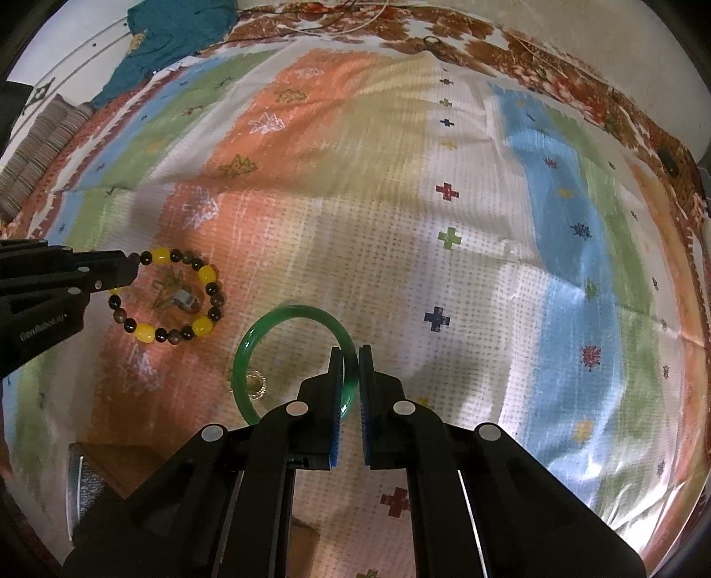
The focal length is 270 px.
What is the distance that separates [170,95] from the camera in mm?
298

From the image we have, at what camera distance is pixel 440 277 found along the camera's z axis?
0.17 meters

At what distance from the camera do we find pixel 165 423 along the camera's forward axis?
0.14 meters

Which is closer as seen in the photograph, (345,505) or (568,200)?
(345,505)

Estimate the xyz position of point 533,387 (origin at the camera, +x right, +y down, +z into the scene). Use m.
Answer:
(0.120, 0.064, 0.147)

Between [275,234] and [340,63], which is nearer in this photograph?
[275,234]

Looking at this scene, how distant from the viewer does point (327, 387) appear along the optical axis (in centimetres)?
9.1

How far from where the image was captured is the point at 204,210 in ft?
0.61

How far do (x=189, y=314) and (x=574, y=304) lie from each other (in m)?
0.29

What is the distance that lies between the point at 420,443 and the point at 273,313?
10.2 centimetres

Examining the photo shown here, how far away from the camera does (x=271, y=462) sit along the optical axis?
0.06 m

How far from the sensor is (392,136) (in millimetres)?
231

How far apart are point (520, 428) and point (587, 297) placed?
125mm

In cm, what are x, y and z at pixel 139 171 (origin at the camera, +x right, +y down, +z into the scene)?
(-24.4, -13.6, 21.6)

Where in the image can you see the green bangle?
(295,360)

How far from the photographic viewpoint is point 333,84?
0.28m

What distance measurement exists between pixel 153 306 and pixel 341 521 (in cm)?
19.3

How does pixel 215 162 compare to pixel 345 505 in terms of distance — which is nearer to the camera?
pixel 345 505
